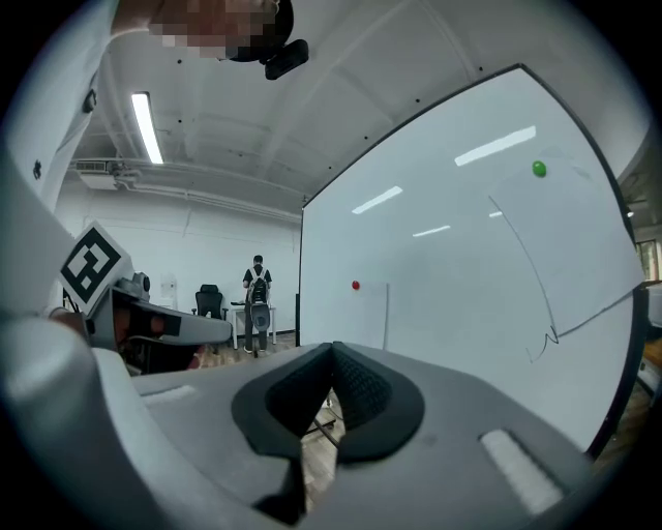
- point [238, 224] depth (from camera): 3.041 m
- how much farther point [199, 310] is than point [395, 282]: 1.870 m
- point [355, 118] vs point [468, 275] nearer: point [468, 275]
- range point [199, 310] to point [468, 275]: 3.451 m
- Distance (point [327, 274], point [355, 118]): 2.834 m
